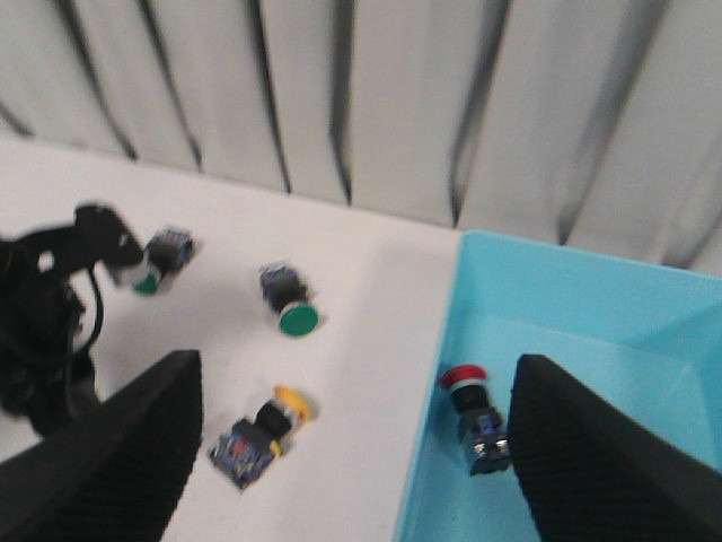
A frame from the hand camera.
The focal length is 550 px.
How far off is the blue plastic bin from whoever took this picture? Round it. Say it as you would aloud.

twenty inches

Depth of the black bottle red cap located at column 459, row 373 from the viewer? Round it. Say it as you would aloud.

eighteen inches

